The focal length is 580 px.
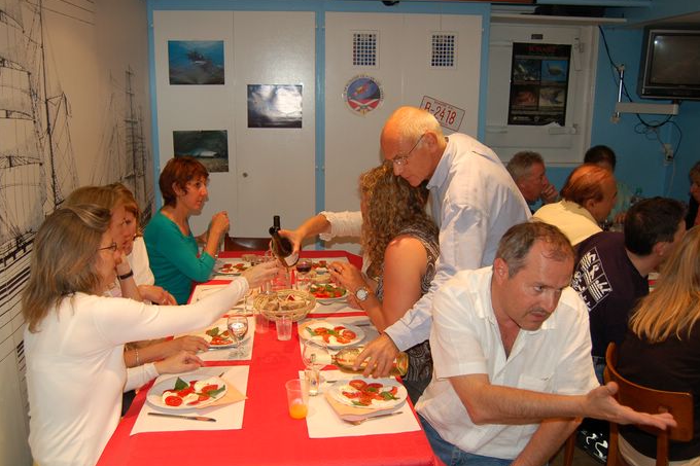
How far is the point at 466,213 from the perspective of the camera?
8.05 ft

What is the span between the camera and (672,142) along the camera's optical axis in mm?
6123

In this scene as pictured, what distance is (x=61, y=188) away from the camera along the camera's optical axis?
116 inches

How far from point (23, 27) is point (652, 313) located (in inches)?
115

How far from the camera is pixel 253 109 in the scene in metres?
5.15

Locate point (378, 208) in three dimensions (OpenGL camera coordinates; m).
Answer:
(0.13, 0.11, -2.58)

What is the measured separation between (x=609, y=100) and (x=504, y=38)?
128 cm

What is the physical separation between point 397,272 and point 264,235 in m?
3.23

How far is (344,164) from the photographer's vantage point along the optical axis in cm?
533

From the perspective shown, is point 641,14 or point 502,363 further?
point 641,14

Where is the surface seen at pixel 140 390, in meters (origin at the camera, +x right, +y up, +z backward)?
(-0.76, -0.57, -2.08)

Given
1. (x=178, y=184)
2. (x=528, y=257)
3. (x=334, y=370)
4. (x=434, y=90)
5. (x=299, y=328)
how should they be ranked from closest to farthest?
(x=528, y=257) → (x=334, y=370) → (x=299, y=328) → (x=178, y=184) → (x=434, y=90)

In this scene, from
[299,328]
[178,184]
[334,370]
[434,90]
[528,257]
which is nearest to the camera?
[528,257]

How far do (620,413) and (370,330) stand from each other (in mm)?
1269

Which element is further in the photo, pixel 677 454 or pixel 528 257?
pixel 677 454

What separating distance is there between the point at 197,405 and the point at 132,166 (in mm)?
3010

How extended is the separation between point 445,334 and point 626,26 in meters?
5.09

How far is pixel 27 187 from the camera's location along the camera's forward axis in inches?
99.5

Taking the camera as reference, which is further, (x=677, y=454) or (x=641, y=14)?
(x=641, y=14)

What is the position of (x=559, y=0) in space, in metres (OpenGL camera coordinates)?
(1.87, 2.08, -5.20)

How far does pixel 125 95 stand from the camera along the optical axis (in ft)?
13.9

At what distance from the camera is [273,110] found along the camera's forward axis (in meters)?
5.18

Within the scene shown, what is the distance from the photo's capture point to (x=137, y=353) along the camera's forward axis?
7.42ft
